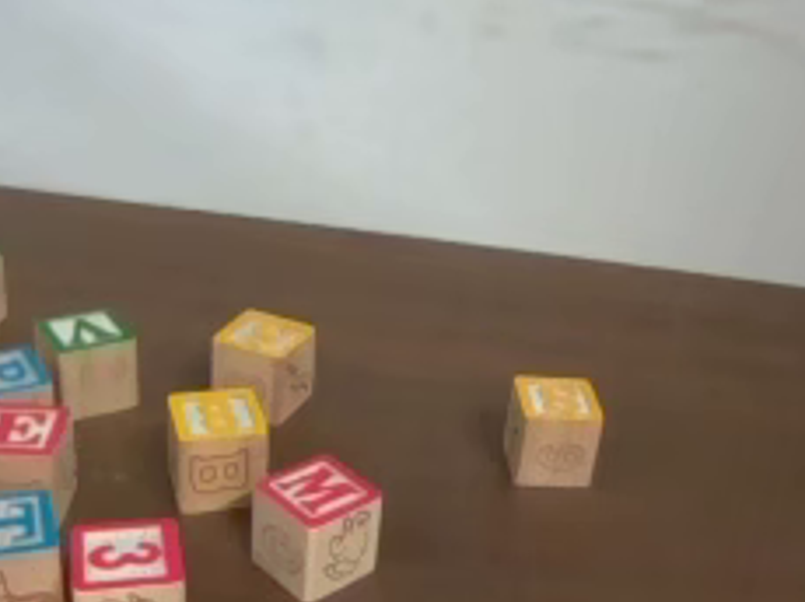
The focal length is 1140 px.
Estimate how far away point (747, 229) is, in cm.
61.7
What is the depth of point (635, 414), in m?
0.489
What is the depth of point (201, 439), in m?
0.382
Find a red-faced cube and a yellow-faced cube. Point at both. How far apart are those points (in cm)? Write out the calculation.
Red-faced cube: at (15, 446), depth ≈ 36.4 cm
Yellow-faced cube: at (218, 425), depth ≈ 38.9 cm
Gap across the image ≈ 6.0 cm
Depth gap = 38.9 - 36.4 = 2.5 cm
Total distance = √(gap across the image² + depth gap²) = √(6.0² + 2.5²) = 6.5 cm
